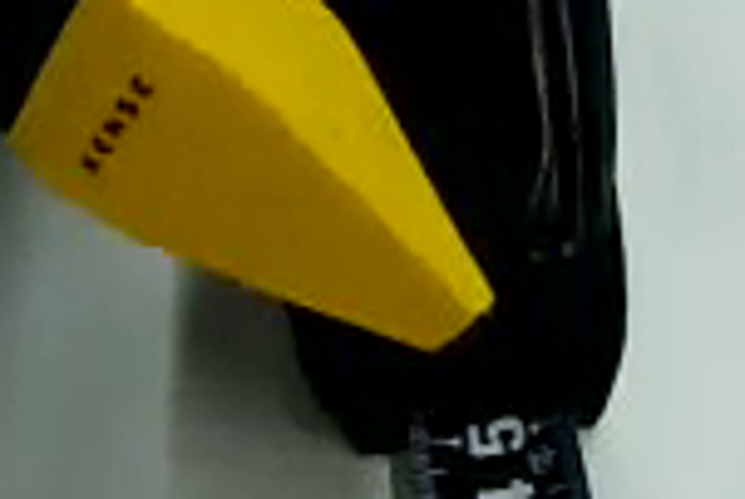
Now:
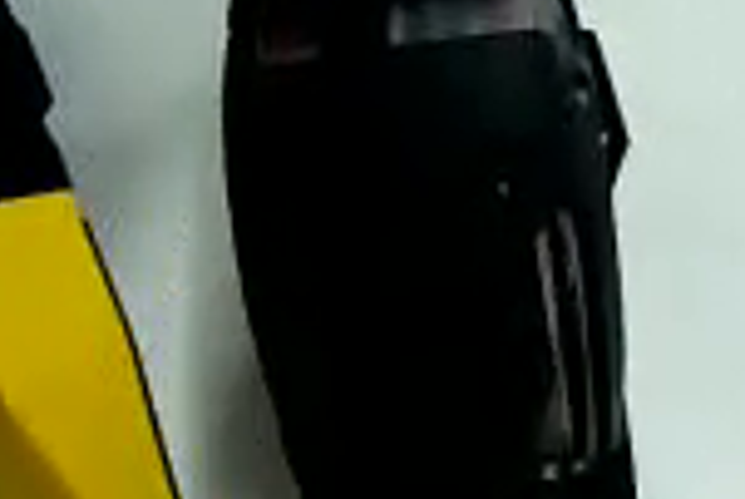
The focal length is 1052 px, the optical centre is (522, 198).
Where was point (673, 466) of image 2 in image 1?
[668, 300]
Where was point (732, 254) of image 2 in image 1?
[739, 102]
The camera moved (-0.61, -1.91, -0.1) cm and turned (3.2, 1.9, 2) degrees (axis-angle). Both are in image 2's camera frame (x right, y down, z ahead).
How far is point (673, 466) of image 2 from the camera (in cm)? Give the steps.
Same point in image 1: (668, 300)
Lens distortion: too large to triangulate
Depth ~ 16.7 cm
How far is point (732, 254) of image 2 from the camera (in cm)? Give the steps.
Same point in image 1: (739, 102)
Lens distortion: small
Without the rotation = (739, 102) rotated by (-3.2, -1.9, -2) degrees = (700, 155)
Shift in y = 155 - 254 = -99 px
Pixels from centre = 155 - 198 = -43 px
Depth = (focal length * move down - pixels from centre * move ahead) / shift = (1052 * (-1.91) - (-43) * (-0.1)) / (-99) = (-2009.32 - 4.3) / (-99) = -2013.62 / (-99) = 20.3 cm
